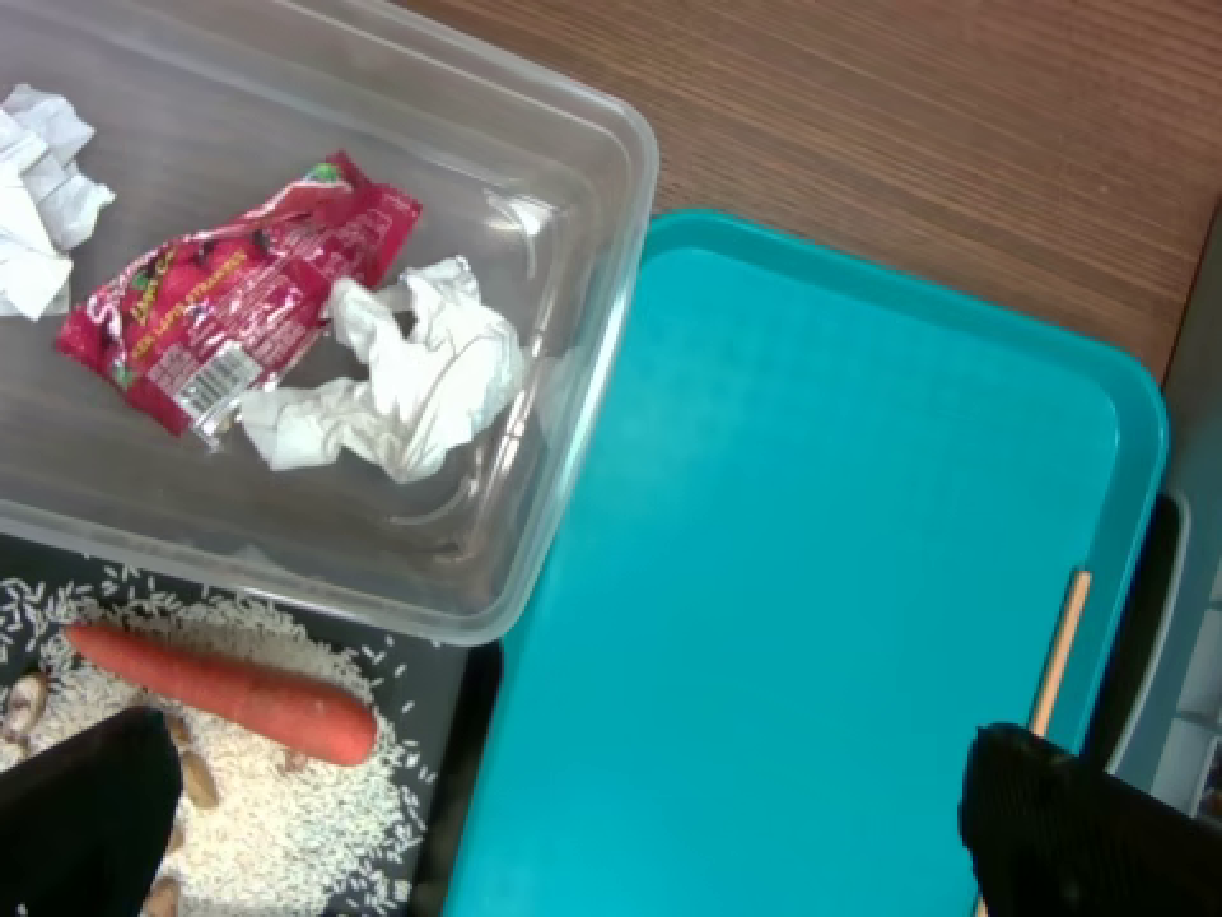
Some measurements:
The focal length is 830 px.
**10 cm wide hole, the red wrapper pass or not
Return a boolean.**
true

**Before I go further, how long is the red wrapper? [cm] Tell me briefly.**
Probably 12.2 cm.

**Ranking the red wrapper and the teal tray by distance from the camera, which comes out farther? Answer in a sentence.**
The teal tray is the more distant one.

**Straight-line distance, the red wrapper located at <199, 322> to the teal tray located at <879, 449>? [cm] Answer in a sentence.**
I get 30.9 cm.

